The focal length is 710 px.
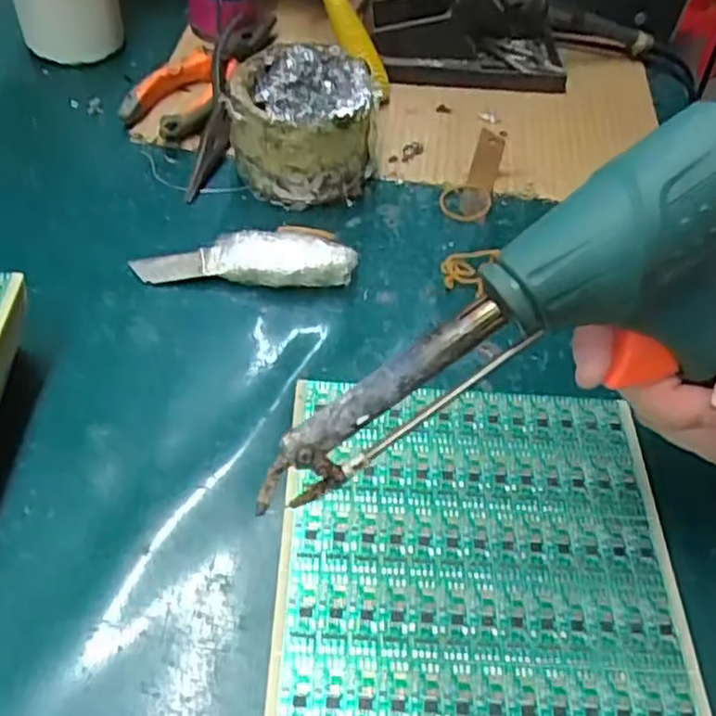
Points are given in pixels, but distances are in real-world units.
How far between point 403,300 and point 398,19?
237mm

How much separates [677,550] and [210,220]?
30.0 cm

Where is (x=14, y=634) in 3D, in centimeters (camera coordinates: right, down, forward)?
(-12.8, 10.3, 26.4)

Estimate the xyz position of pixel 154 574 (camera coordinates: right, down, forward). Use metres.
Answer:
(-0.082, 0.087, 0.285)

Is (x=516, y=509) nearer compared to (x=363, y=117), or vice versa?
(x=516, y=509)

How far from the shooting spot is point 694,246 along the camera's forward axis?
0.208 metres

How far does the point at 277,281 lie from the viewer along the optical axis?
15.04 inches

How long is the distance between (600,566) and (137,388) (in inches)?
8.87

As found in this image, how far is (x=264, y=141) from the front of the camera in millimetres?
402

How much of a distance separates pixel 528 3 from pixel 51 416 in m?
0.442

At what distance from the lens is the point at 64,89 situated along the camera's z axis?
0.488 metres

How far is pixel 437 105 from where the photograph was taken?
1.679 ft

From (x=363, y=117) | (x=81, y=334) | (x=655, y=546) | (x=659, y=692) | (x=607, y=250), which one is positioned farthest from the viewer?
(x=363, y=117)

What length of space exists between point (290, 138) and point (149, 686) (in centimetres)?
27.9

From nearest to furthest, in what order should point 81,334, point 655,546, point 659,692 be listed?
point 659,692
point 655,546
point 81,334

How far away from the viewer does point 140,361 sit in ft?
1.163

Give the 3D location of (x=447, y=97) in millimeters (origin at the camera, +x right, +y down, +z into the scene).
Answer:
(65, -189, 516)

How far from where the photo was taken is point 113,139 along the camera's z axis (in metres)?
0.463

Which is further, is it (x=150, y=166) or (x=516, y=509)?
(x=150, y=166)

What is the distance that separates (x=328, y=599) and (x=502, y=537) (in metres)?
0.080

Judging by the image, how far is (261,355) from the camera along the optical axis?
0.361 m

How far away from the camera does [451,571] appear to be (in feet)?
0.967

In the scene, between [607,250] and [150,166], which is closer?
[607,250]
